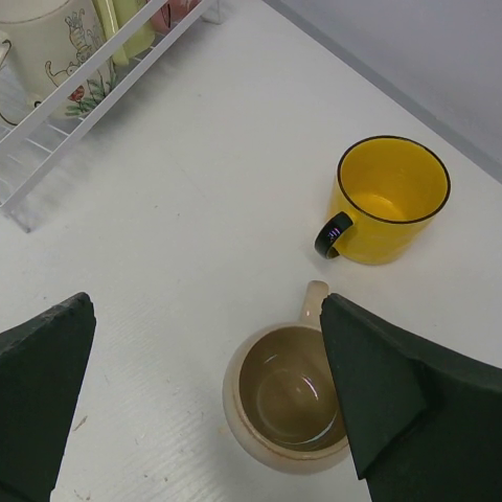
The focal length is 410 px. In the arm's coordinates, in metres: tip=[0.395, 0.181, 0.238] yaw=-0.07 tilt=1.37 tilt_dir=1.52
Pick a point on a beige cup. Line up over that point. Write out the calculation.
Beige cup: pixel (278, 392)
Going straight down, the gripper lands at: (226, 377)
Gap right in the image: about 0.040 m
Gap up in the image: about 0.002 m
Image right, in the arm's axes = (cos(yaw), sin(yaw)) = (cos(-0.07), sin(-0.07)) = (0.998, -0.070)
Image up, in the arm's axes = (-sin(yaw), cos(yaw)) = (0.070, 0.998)
Move = gap right * image right + gap up * image up = 0.040 * (0.998, -0.070) + 0.002 * (0.070, 0.998) = (0.040, -0.001) m
Target = tip + move = (0.395, 0.181) + (0.040, -0.001) = (0.435, 0.180) m
Distance to move = sqrt(0.040^2 + (-0.001)^2) = 0.040 m
Lined up to begin with (within 0.02 m)? 0.040 >= 0.02, so no
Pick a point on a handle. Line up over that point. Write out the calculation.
Handle: pixel (341, 222)
Going straight down, the gripper lands at: (226, 377)
Gap right in the image: about 0.093 m
Gap up in the image: about 0.120 m
Image right, in the arm's axes = (cos(yaw), sin(yaw)) = (cos(-0.07), sin(-0.07)) = (0.998, -0.070)
Image up, in the arm's axes = (-sin(yaw), cos(yaw)) = (0.070, 0.998)
Move = gap right * image right + gap up * image up = 0.093 * (0.998, -0.070) + 0.120 * (0.070, 0.998) = (0.101, 0.113) m
Target = tip + move = (0.395, 0.181) + (0.101, 0.113) = (0.496, 0.294) m
Distance to move = sqrt(0.101^2 + 0.113^2) = 0.152 m
Lined up to begin with (within 0.02 m)? 0.152 >= 0.02, so no
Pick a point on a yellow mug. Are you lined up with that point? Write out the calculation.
Yellow mug: pixel (392, 182)
Going straight down, the gripper lands at: (226, 377)
Gap right in the image: about 0.156 m
Gap up in the image: about 0.184 m
Image right, in the arm's axes = (cos(yaw), sin(yaw)) = (cos(-0.07), sin(-0.07)) = (0.998, -0.070)
Image up, in the arm's axes = (-sin(yaw), cos(yaw)) = (0.070, 0.998)
Move = gap right * image right + gap up * image up = 0.156 * (0.998, -0.070) + 0.184 * (0.070, 0.998) = (0.169, 0.173) m
Target = tip + move = (0.395, 0.181) + (0.169, 0.173) = (0.564, 0.354) m
Distance to move = sqrt(0.169^2 + 0.173^2) = 0.242 m
Lined up (within 0.02 m)? 0.242 >= 0.02, so no
